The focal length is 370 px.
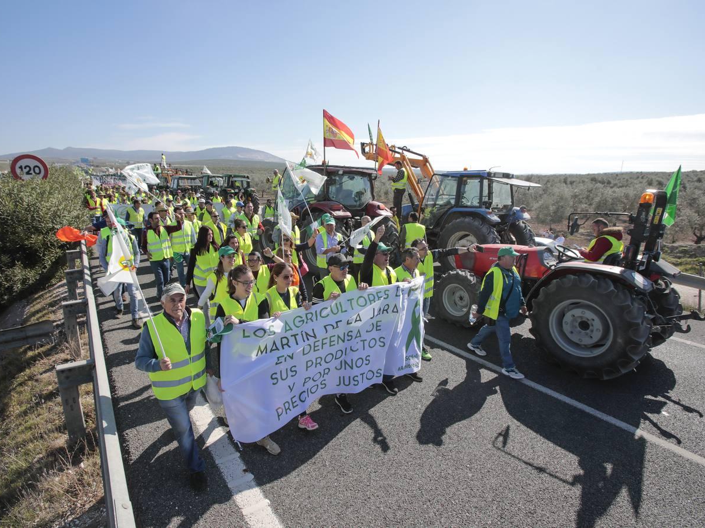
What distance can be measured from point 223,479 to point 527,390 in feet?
11.9

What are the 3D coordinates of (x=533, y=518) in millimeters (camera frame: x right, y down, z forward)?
(1413, 1996, 2913)

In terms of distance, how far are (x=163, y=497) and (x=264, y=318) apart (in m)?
1.66

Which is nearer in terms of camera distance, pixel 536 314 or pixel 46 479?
pixel 46 479

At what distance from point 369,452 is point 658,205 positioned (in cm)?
462

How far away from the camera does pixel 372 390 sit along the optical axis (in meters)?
4.63

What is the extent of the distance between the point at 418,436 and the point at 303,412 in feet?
3.98

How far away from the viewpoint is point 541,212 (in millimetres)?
19779

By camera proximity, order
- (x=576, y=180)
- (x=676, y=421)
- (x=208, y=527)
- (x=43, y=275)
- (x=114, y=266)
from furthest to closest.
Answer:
(x=576, y=180)
(x=43, y=275)
(x=676, y=421)
(x=114, y=266)
(x=208, y=527)

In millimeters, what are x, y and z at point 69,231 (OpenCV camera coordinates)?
(-3876, -447, 4905)

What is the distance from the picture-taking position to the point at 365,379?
433cm

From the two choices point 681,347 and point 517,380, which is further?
point 681,347

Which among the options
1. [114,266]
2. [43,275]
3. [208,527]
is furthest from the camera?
[43,275]

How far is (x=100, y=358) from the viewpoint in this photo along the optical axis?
130 inches

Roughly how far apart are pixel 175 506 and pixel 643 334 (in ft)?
16.5

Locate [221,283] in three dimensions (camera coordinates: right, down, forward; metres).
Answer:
(-1.68, 0.24, 4.65)

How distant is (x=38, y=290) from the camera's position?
9.46 m

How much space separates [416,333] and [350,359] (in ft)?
3.49

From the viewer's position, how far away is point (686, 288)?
29.9ft

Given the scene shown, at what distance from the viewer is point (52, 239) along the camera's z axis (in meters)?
9.52

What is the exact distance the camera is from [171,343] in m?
2.95

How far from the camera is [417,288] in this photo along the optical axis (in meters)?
4.83

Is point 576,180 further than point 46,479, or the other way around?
point 576,180
